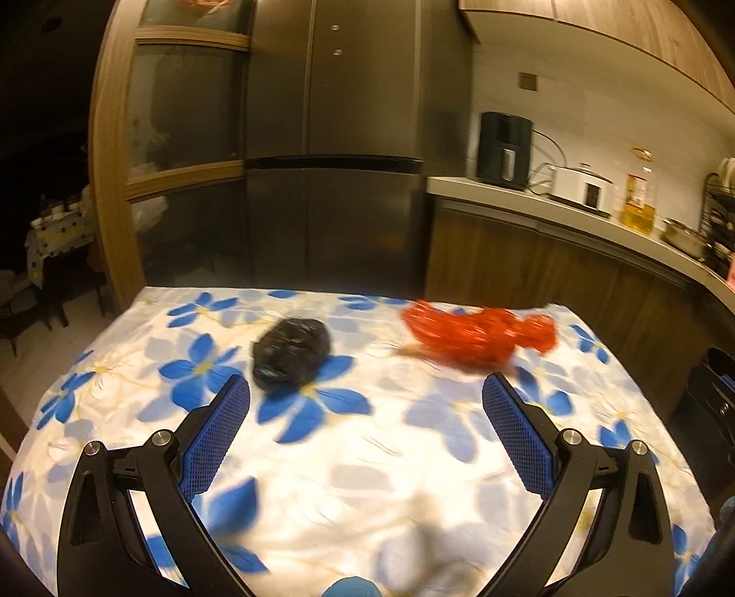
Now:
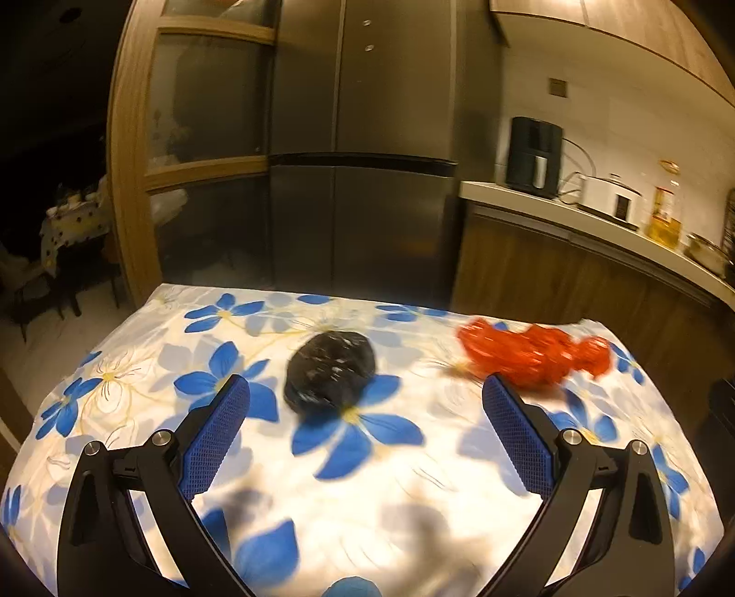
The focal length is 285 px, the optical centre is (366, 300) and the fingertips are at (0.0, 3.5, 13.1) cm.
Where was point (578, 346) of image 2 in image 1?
[522, 324]
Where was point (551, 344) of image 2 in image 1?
[494, 323]
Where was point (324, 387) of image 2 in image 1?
[281, 363]
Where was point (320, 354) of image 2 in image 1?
[279, 337]
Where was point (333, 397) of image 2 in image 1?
[289, 372]
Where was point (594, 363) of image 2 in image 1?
[538, 339]
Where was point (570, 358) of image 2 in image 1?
[513, 336]
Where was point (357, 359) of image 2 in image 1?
[311, 340]
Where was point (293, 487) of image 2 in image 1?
[256, 450]
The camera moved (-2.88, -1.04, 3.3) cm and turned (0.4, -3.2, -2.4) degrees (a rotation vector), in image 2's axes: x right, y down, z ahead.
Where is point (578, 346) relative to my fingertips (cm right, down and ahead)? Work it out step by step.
In image 1: (522, 324)
Lens distortion: too large to triangulate
Depth by eye: about 20.2 cm
Right of the camera: about 19.2 cm
Down from the camera: about 4.2 cm
From the fingertips = (right, down, depth) - fingertips = (19.2, 4.2, 20.2) - (0.0, 3.5, 13.1) = (19.2, 0.7, 7.1) cm
Between the fingers? no
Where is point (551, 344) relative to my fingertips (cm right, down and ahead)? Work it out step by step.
In image 1: (494, 323)
Lens distortion: too large to triangulate
Depth by eye: about 21.8 cm
Right of the camera: about 16.9 cm
Down from the camera: about 4.0 cm
From the fingertips = (right, down, depth) - fingertips = (16.9, 4.0, 21.8) - (0.0, 3.5, 13.1) = (16.9, 0.5, 8.7) cm
Between the fingers? no
